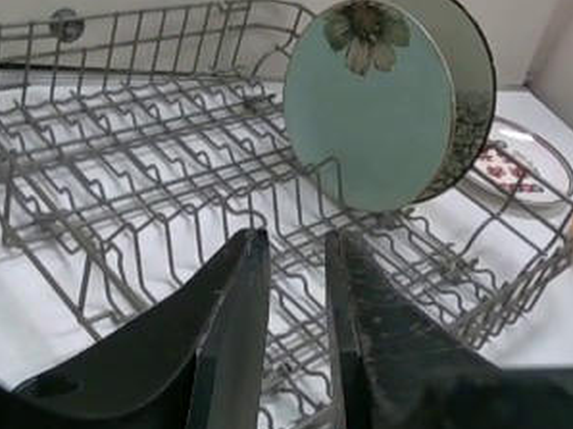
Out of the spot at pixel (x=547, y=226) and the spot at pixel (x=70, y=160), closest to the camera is the spot at pixel (x=70, y=160).
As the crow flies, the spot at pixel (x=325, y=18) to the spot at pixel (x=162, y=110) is 19.5 cm.
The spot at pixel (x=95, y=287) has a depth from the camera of 56.8 cm.
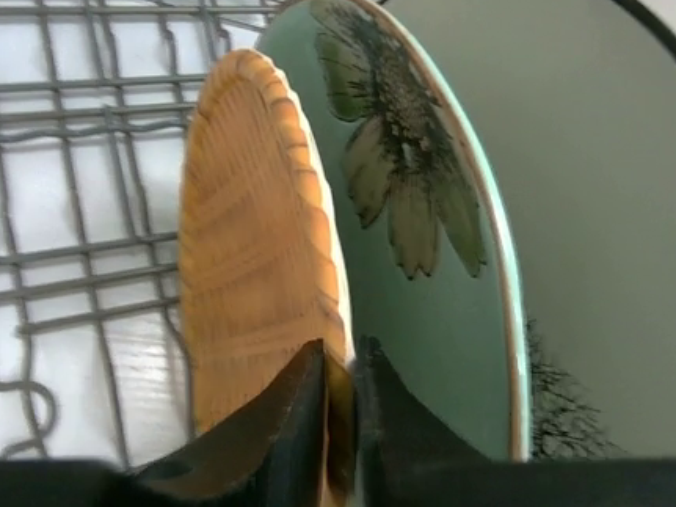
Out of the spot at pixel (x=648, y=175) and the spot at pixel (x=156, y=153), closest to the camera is the spot at pixel (x=648, y=175).
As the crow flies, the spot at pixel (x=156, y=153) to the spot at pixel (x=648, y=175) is 23.3 cm.
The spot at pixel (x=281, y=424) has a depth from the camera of 9.2 cm.
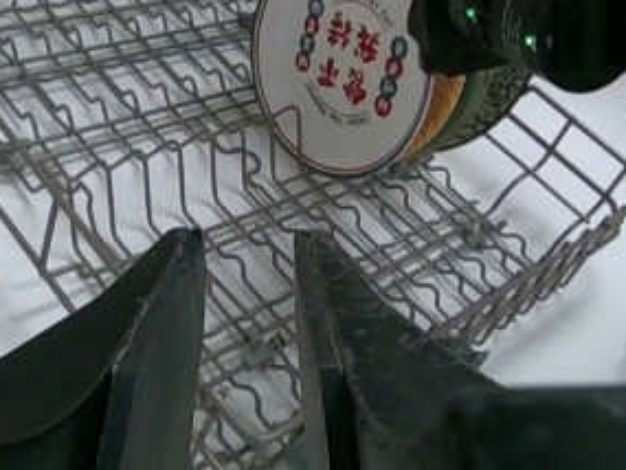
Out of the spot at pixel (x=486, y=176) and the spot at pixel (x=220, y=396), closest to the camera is the spot at pixel (x=220, y=396).
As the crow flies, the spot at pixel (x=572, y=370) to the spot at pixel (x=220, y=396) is 26.8 cm.
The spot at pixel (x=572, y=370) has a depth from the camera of 62.4 cm.
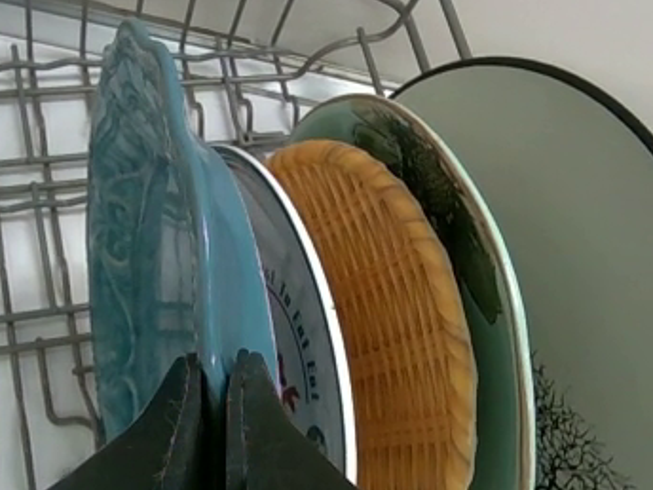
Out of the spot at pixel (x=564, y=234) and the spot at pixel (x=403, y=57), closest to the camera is the spot at pixel (x=564, y=234).
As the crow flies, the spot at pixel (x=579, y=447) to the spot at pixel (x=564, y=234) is 7.4 cm.
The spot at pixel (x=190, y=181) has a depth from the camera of 13.9 cm.
